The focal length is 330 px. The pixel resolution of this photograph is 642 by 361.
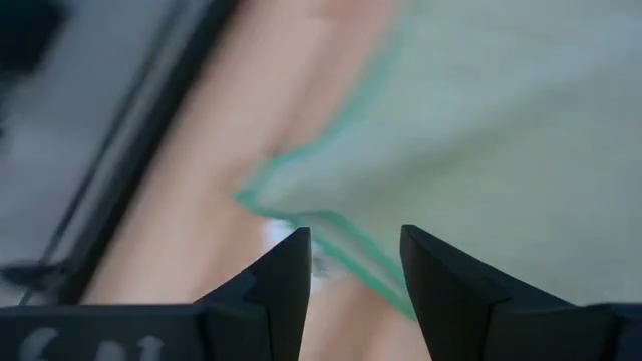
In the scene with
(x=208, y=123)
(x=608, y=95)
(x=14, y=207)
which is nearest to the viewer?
(x=608, y=95)

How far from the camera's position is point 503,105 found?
0.18 metres

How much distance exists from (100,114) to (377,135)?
24.1 centimetres

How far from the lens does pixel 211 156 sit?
0.826ft

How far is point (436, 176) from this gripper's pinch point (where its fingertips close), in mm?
100

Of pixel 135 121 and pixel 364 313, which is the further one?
pixel 135 121

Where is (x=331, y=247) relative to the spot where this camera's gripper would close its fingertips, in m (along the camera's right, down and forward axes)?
(-0.006, 0.021, 0.095)

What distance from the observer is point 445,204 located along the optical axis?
0.18 m

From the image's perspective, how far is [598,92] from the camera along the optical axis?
168 millimetres

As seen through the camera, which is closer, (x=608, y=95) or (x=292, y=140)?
(x=608, y=95)

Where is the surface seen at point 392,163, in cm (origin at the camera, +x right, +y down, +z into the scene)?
(4.2, -1.2, 20.0)

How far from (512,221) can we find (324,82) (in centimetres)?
14.6

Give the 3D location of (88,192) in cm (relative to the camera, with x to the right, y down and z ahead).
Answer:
(-19.7, 0.7, 26.9)

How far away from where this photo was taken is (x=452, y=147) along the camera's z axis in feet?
0.62

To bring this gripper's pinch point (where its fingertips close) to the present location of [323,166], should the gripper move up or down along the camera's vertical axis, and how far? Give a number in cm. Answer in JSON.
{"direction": "up", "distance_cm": 3.0}

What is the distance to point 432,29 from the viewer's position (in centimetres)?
20.6

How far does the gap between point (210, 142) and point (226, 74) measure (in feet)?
0.19

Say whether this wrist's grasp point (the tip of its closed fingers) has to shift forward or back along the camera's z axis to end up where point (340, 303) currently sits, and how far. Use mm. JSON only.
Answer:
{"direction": "forward", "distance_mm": 86}

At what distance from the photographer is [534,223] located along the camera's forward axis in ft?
0.55

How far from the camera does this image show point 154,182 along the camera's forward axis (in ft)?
0.88

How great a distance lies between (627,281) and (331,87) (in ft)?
0.63

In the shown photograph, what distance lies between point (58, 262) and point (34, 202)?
0.202 feet

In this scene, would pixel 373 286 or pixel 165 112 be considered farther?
pixel 165 112

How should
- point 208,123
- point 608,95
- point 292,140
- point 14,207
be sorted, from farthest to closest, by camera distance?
point 14,207
point 208,123
point 292,140
point 608,95

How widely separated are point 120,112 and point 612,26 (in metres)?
0.34

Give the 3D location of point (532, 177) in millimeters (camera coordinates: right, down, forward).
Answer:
(111, -3, 172)

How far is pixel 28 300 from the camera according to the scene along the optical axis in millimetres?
255
